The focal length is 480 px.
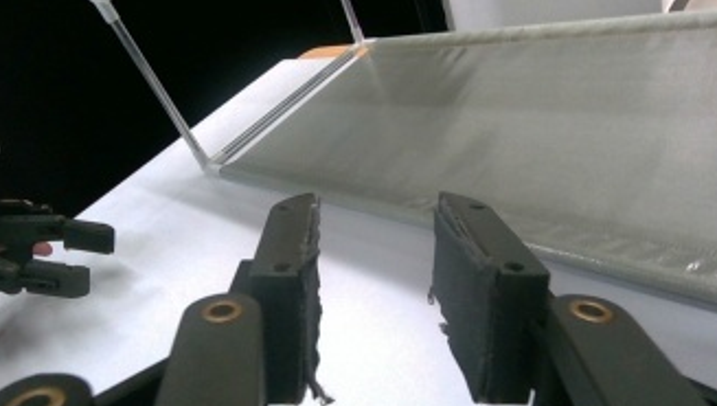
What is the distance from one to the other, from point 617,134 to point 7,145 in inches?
48.30

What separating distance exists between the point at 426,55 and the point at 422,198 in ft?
0.765

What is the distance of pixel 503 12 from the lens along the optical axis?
5.992 ft

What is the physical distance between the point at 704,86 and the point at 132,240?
1.560 ft

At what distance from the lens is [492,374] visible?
0.079m

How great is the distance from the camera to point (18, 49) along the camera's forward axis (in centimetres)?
101.3

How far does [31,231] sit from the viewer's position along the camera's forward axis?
376 millimetres

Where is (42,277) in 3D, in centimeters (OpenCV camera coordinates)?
(-23.0, 5.4, 33.3)

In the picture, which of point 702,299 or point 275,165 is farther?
point 275,165

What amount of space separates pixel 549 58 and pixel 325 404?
1.100ft

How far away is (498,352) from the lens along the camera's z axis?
0.077 metres

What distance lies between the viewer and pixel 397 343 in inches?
10.20

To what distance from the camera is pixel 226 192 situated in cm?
45.7

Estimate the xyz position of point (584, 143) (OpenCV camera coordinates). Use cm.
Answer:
(14.6, -3.8, 31.4)

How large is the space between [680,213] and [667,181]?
1.05 inches

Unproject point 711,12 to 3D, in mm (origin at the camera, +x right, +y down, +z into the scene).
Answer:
(267, -144, 372)

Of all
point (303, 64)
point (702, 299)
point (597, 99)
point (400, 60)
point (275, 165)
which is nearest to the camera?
point (702, 299)

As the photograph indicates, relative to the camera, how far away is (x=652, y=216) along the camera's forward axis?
253 millimetres

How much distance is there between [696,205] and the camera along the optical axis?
0.248 metres

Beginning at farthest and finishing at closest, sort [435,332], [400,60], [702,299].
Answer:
[400,60] → [435,332] → [702,299]

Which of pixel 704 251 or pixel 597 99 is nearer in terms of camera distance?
pixel 704 251

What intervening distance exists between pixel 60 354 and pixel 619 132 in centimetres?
43.2

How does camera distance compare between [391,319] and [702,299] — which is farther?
[391,319]
